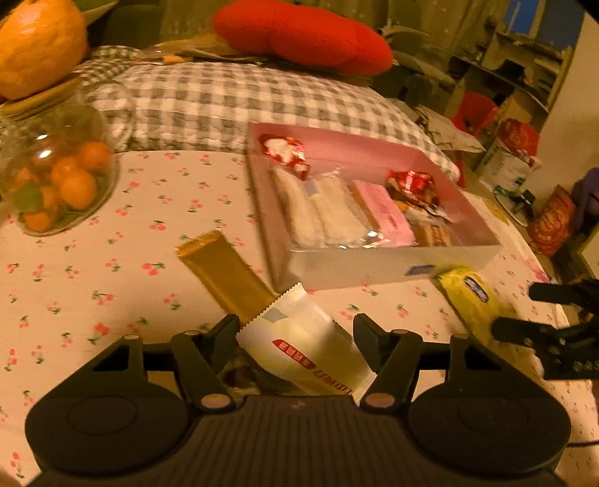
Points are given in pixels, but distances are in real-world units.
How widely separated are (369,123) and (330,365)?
0.343 meters

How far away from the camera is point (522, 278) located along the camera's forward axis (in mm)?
308

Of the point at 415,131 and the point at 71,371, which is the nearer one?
the point at 71,371

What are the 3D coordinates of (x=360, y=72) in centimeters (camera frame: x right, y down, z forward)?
(12.1, -34.7, 43.9)

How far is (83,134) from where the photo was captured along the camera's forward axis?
0.617 feet

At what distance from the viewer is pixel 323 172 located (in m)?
0.331

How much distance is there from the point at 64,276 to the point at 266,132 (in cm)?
25.9

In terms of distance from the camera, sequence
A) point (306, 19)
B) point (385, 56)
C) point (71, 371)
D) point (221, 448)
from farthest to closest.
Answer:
1. point (385, 56)
2. point (306, 19)
3. point (71, 371)
4. point (221, 448)

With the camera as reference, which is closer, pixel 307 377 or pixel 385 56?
pixel 307 377

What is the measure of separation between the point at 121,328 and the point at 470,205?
38.4 centimetres

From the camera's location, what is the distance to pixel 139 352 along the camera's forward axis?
0.076 m

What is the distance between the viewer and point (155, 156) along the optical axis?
0.930 ft

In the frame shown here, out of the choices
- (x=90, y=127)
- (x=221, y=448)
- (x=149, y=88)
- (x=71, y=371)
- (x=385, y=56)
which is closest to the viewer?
(x=221, y=448)

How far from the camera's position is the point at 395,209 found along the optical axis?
26.4 centimetres

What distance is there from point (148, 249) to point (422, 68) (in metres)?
1.761

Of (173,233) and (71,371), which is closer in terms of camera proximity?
(71,371)

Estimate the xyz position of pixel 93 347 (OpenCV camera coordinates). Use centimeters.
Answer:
(-13.7, 6.3, 14.2)

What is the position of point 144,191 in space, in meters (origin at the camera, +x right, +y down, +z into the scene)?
(-0.154, -0.063, 0.247)

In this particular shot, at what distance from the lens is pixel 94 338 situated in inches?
5.77

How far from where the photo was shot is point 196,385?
0.065 metres

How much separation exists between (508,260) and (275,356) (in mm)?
377

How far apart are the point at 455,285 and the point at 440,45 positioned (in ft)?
7.614

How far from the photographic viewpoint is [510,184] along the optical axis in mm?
1319
